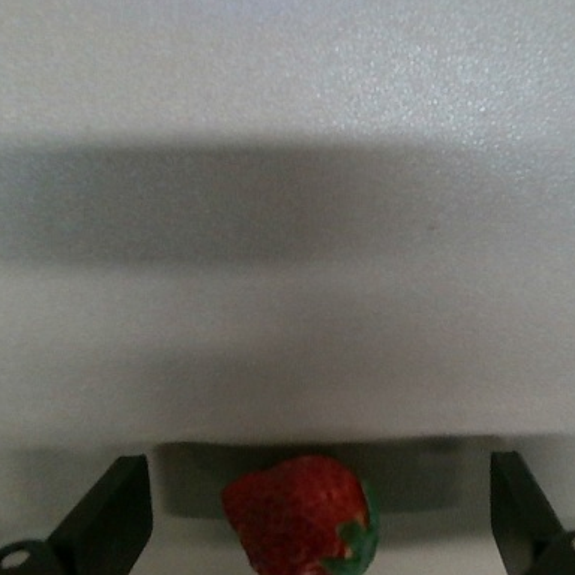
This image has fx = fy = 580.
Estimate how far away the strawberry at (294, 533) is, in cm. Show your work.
Physical span ≈ 3.1 cm
Edges: (248, 557), (369, 497)
Apparent span = √((369 - 248)² + (557 - 497)²) = 135 px
Depth = focal length · physical span / apparent span = 580 · 3.1 / 135 = 13.3 cm
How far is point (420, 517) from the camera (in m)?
0.156
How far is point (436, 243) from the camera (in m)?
0.141
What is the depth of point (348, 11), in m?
0.131
